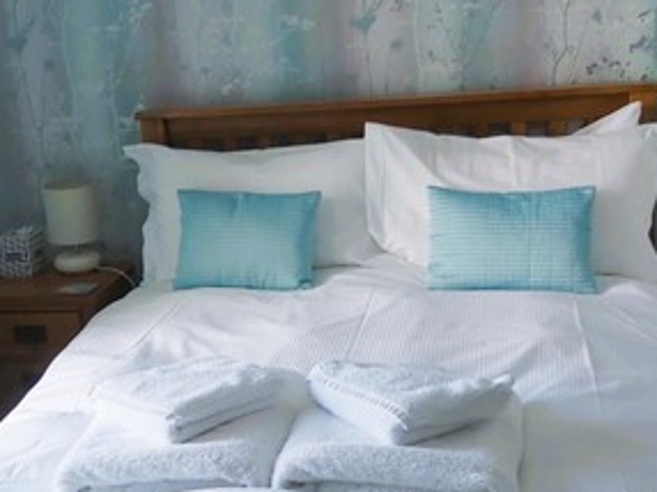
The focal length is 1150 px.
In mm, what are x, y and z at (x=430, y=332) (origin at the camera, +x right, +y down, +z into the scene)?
(228, 192, 2562)

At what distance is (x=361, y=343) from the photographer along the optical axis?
2524 millimetres

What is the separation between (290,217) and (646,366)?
108cm

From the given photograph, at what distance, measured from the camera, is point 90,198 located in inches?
132

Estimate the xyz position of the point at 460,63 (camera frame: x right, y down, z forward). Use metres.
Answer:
(0.38, -0.53, 3.34)

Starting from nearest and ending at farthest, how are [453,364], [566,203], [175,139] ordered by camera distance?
[453,364] → [566,203] → [175,139]

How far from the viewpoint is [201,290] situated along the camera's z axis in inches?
119

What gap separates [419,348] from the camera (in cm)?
247

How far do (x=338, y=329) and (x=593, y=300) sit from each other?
0.63 meters

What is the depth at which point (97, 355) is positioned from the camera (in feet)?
8.58

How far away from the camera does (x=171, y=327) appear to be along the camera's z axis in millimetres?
2748

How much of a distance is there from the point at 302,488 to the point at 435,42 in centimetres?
186

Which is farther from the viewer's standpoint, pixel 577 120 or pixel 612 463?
pixel 577 120

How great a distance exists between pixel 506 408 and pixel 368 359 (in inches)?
19.8

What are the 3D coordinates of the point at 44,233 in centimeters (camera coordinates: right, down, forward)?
(-88, -4, 356)

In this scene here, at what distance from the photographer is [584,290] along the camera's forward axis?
111 inches

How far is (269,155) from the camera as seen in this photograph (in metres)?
3.21

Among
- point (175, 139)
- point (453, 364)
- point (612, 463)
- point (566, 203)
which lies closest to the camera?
point (612, 463)

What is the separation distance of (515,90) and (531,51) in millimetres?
134

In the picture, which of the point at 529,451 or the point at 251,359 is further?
the point at 251,359

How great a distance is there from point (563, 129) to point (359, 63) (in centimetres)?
62

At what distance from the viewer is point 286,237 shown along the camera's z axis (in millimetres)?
3016

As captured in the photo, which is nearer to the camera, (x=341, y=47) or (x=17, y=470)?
(x=17, y=470)
